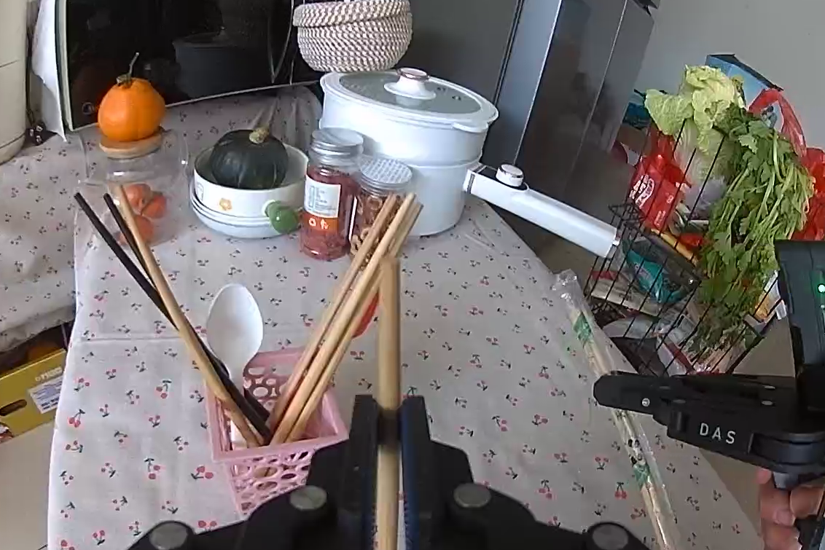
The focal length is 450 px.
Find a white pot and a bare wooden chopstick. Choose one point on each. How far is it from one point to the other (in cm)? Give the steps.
White pot: at (425, 122), depth ≈ 46.9 cm
Bare wooden chopstick: at (182, 326), depth ≈ 22.3 cm
Offset in the image plane ≈ 25.8 cm
Depth offset = 46.9 - 22.3 = 24.6 cm
Distance = sqrt(offset in the image plane^2 + depth offset^2) = sqrt(25.8^2 + 24.6^2) = 35.6 cm
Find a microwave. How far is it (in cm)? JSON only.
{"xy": [190, 4], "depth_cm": 47.1}
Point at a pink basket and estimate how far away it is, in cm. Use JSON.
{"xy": [259, 470], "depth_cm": 24.5}
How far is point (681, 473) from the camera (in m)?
0.35
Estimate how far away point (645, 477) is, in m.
0.25
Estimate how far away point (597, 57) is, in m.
0.81
